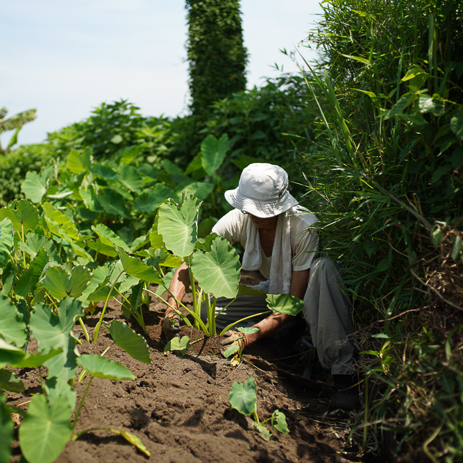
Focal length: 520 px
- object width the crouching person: 0.8 m.
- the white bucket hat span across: 0.3 m.
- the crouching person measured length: 1.1 m.
